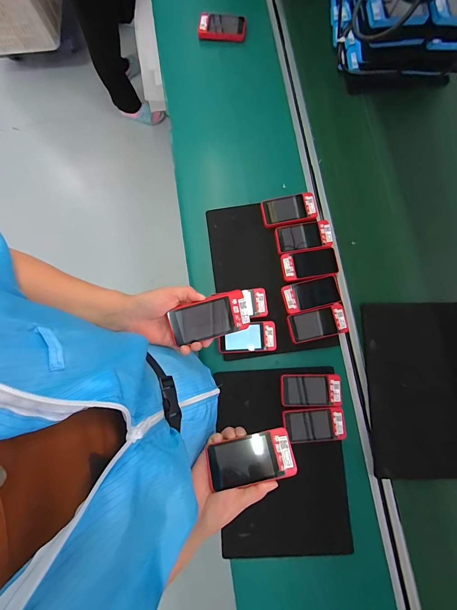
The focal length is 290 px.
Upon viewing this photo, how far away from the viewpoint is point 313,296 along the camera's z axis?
62.6 cm

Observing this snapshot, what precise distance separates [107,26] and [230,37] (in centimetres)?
118.6

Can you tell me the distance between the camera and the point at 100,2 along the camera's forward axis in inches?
54.02

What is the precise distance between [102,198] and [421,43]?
1715 millimetres

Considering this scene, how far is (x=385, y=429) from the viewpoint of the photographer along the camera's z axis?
23.51 inches

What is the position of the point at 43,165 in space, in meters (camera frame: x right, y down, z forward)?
(-1.082, -0.816, 1.724)

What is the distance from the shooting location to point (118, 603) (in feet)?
0.711

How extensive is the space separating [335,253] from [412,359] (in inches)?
10.66

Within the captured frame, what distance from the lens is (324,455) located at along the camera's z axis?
0.654 metres

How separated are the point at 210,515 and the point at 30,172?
2049mm

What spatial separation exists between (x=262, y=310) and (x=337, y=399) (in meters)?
0.231

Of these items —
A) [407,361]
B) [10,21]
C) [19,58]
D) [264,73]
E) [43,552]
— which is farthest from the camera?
[19,58]

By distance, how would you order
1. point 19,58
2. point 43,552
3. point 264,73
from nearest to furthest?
1. point 43,552
2. point 264,73
3. point 19,58

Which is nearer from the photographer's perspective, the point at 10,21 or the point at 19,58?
the point at 10,21

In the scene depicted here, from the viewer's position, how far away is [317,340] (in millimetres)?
623

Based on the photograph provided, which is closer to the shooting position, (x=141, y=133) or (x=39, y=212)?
(x=141, y=133)

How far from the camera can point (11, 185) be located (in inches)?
67.90

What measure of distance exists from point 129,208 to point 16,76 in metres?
0.887

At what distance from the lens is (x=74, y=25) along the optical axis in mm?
1417

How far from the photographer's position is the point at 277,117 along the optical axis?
0.825 m

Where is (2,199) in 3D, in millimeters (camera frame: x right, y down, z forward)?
(-1340, -625, 1751)

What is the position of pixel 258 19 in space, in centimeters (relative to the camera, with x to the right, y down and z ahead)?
(7.9, -74.4, 76.8)

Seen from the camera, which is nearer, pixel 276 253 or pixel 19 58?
pixel 276 253
